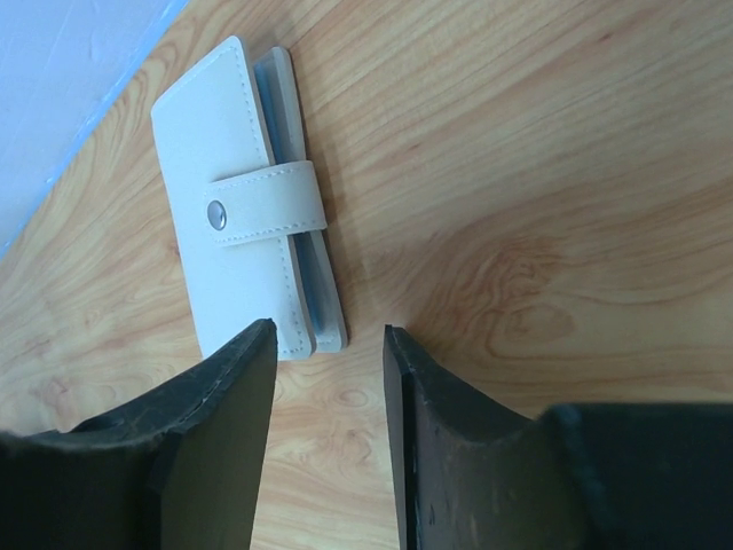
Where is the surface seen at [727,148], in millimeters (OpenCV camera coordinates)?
(68, -24, 94)

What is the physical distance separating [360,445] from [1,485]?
0.478 ft

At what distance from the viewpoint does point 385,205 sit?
0.148 metres

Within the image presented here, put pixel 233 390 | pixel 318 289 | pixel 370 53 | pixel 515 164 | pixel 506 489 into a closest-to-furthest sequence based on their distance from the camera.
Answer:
pixel 506 489 → pixel 233 390 → pixel 515 164 → pixel 370 53 → pixel 318 289

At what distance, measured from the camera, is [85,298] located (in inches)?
12.78

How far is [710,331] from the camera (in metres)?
0.101

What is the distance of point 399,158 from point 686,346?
84 millimetres

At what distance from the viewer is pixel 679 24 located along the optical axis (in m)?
0.095

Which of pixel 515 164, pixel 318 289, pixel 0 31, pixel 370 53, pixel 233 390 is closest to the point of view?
pixel 233 390

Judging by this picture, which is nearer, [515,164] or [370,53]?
[515,164]

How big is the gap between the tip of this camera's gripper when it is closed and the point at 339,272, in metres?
0.024

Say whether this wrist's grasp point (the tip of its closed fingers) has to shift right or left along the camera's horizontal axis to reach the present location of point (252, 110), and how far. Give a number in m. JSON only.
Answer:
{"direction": "left", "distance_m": 0.024}

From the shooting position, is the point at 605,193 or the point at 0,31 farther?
the point at 0,31

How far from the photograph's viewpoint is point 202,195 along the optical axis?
0.176m

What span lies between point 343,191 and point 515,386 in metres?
0.078

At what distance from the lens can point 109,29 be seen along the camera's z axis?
201 mm

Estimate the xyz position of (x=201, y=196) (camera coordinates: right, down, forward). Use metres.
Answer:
(-0.061, -0.029, 0.177)

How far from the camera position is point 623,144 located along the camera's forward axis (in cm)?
10.5

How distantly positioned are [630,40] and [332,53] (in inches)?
3.30

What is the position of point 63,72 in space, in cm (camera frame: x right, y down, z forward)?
(-14.1, -9.4, 22.0)

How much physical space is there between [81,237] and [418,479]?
1.010 ft

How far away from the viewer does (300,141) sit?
0.160 metres

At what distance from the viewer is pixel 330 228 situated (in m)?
0.163

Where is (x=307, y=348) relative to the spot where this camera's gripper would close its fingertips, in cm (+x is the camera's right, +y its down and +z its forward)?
(-0.7, 0.6, 0.5)

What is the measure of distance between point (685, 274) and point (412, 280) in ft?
0.222

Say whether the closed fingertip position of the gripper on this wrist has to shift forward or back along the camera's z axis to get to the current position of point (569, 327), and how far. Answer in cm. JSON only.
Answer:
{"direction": "back", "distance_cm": 3.1}

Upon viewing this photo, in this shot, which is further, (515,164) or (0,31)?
(0,31)
